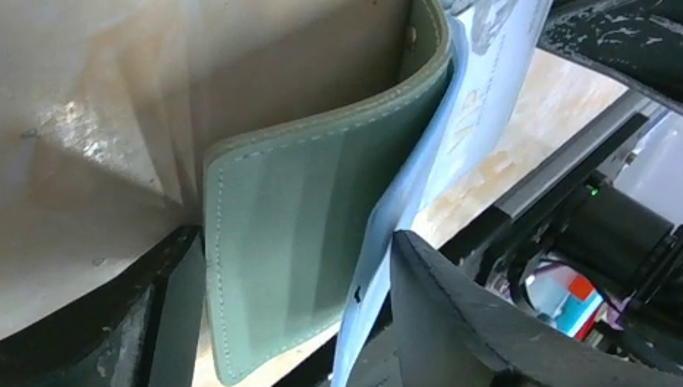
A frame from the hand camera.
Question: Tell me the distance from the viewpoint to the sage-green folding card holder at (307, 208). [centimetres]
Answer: 14.2 cm.

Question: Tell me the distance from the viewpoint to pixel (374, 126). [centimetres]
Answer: 13.3 cm.

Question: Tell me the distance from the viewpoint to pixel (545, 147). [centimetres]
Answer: 35.4 cm.

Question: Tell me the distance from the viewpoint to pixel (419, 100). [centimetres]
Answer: 13.5 cm.

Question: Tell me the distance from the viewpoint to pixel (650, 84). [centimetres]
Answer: 21.4 cm.

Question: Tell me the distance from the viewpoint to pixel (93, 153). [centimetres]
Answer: 11.1 cm.

